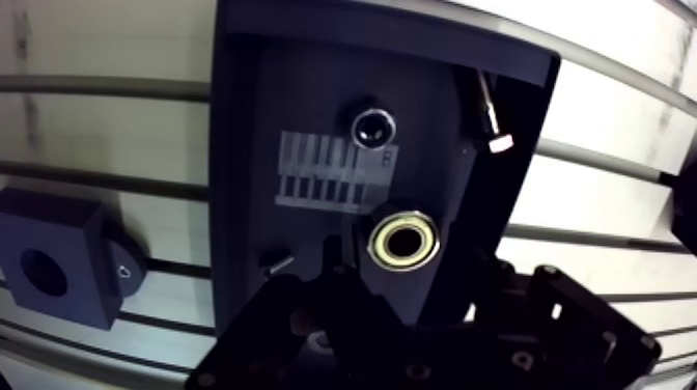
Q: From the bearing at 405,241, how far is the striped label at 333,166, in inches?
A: 1.9 inches
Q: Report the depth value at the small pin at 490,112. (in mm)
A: 150 millimetres
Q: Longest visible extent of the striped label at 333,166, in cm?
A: 5.1 centimetres
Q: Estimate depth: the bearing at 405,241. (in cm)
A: 18.1 centimetres
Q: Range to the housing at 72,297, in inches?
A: 7.3 inches
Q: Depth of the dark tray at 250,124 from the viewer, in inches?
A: 6.3 inches
